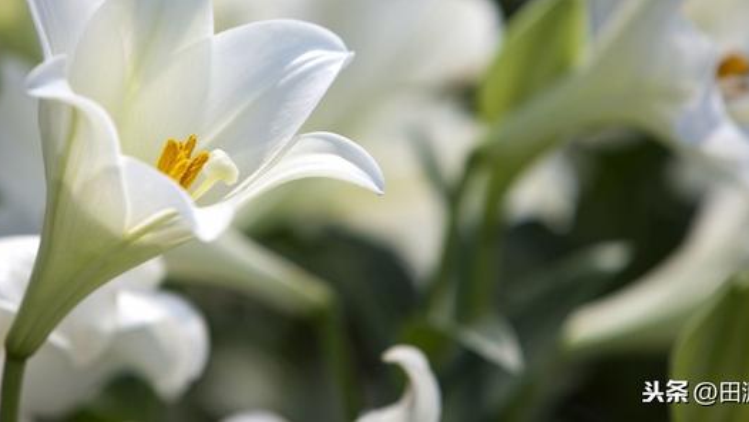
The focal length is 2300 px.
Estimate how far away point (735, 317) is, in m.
0.809
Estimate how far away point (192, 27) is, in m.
0.772
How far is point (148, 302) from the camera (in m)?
0.846
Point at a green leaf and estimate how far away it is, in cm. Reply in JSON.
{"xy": [537, 47], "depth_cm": 96.6}
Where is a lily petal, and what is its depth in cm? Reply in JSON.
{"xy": [141, 27], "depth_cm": 75.9}
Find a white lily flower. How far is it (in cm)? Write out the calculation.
Pixel: (157, 117)
Edges: (12, 352), (208, 2)
Span in the image = sqrt((208 - 12)**2 + (352 - 2)**2) = 401 px
Real span ~ 13.0 cm
Distance = focal length * real span / span in the image = 2300 * 13.0 / 401 = 74.6 cm
